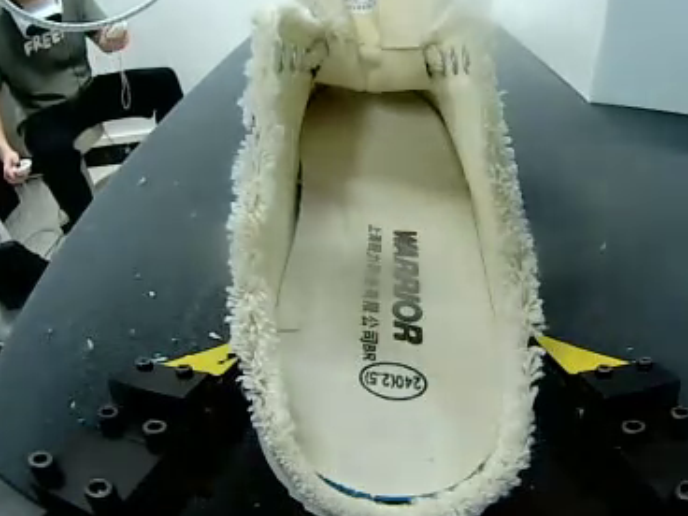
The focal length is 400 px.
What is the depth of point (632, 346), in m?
0.130
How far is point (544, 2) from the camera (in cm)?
39.3
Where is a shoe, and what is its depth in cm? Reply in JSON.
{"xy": [386, 307], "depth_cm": 11.5}
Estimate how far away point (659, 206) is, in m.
0.204
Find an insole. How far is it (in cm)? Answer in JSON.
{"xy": [393, 372], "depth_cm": 9.8}
